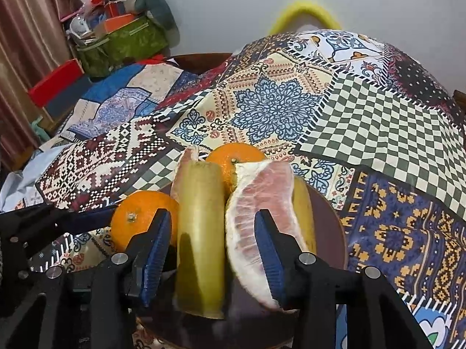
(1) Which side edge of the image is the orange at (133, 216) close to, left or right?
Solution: Left
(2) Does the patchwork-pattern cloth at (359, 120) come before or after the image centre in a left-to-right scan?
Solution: After
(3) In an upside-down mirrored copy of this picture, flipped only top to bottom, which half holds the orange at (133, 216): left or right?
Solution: Left
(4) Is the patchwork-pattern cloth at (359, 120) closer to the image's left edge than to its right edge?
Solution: No
